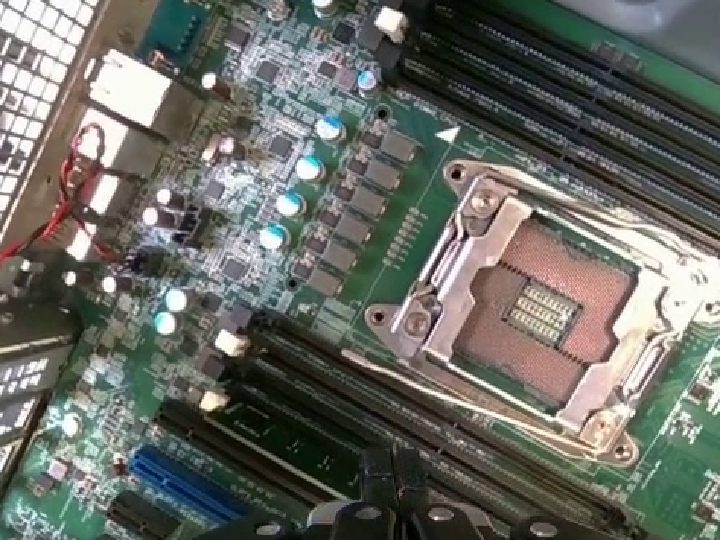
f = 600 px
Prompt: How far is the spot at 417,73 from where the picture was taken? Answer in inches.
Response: 8.0 inches

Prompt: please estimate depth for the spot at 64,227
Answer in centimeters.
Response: 20.3 centimeters

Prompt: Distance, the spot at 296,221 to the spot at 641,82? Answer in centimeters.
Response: 12.1 centimeters

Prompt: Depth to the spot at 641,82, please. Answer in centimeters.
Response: 19.5 centimeters

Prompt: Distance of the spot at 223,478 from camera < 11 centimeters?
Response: No

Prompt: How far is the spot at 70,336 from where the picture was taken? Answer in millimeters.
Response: 216 millimeters

